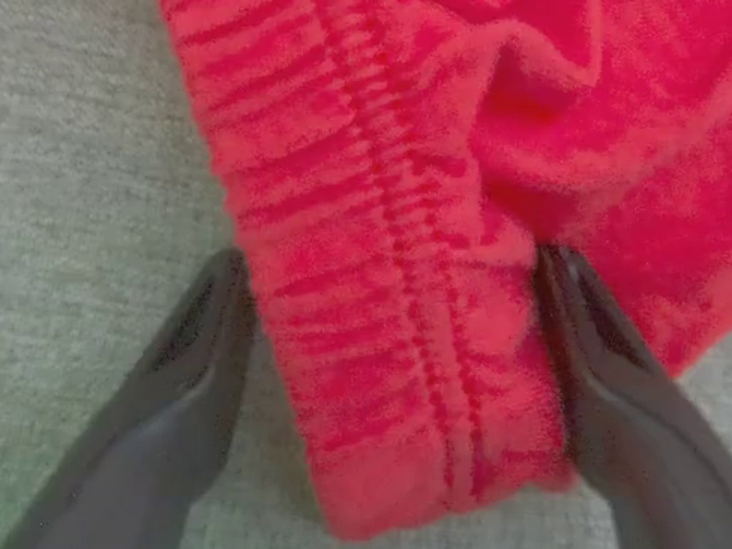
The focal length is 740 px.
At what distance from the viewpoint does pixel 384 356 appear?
0.084 metres

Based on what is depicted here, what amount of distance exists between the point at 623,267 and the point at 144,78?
0.238 feet

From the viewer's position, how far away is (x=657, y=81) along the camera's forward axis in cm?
10.2

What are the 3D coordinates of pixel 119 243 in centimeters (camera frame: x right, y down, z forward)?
(-3.2, -0.4, 9.3)

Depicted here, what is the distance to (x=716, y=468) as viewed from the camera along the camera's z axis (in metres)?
0.071

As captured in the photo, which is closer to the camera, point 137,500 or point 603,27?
point 137,500

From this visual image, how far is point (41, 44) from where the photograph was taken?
9.7cm

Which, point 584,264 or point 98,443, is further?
point 584,264

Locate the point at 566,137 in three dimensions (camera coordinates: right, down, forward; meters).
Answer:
(0.027, -0.019, 0.099)

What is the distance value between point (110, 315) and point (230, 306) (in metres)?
0.016

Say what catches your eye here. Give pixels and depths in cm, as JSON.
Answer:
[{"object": "gathered elastic waistband", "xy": [327, 155], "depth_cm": 8.2}, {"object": "red fabric", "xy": [686, 5], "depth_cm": 10.3}]

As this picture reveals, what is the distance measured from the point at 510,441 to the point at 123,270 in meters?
0.052

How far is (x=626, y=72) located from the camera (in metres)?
0.102

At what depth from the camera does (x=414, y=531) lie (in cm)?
9.4

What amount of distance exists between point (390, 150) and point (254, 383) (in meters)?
0.034

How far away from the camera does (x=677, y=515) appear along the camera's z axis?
0.222 ft

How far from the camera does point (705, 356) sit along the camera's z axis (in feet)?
0.354
